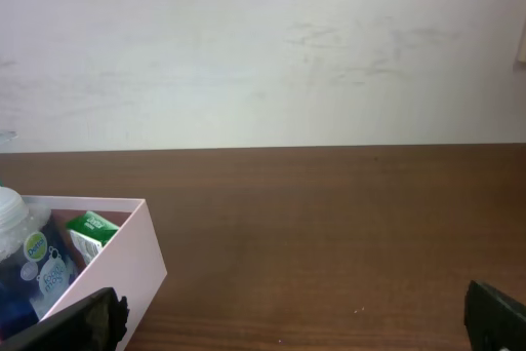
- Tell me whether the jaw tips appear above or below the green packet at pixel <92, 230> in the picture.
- below
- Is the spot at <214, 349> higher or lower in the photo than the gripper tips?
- lower
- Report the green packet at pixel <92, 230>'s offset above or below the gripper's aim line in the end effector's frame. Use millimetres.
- 78 mm down
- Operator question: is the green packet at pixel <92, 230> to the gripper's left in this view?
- yes
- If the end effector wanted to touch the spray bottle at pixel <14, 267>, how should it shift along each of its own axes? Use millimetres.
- 200 mm left, 89 mm down and 126 mm forward
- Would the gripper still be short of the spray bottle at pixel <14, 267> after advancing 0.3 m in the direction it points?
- no
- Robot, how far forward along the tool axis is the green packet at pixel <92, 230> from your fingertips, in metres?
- 0.160 m
